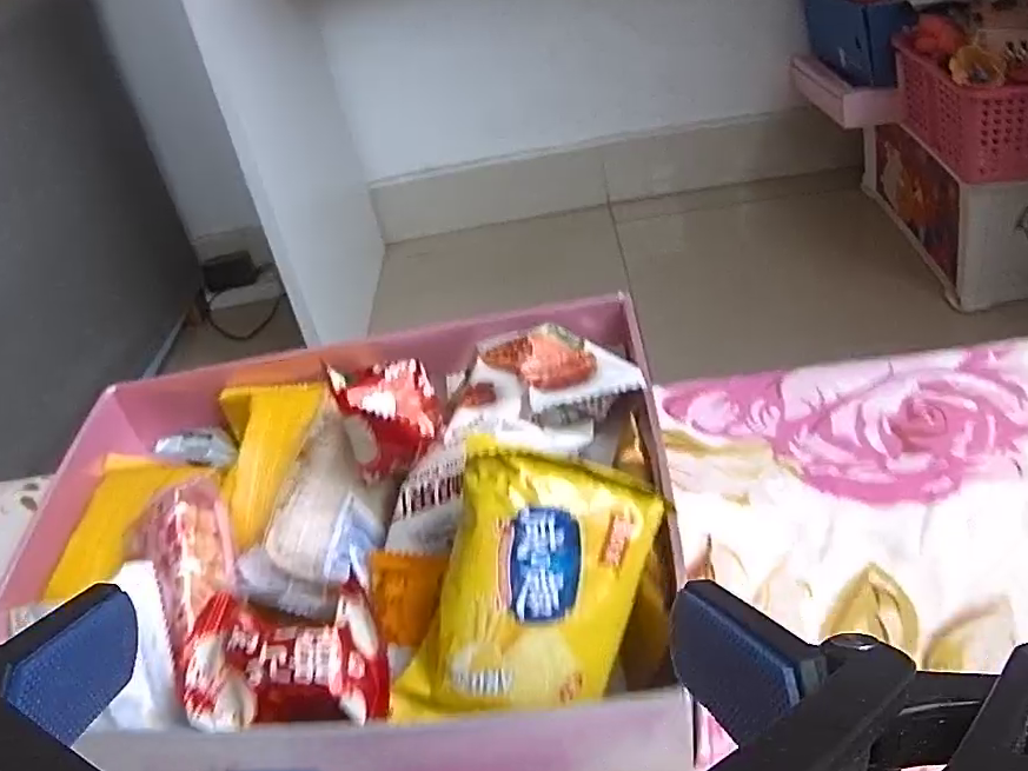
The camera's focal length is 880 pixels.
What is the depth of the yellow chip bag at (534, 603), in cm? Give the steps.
Real span ~ 5.3 cm
Edge pixels: (445, 576), (624, 631)
Span in pixels = sqrt((624 - 445)**2 + (631 - 576)**2) = 187 px
Depth = focal length * real span / span in pixels = 880 * 5.3 / 187 = 24.9 cm
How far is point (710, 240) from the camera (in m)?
1.053
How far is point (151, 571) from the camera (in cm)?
27.6
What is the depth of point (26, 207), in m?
0.814
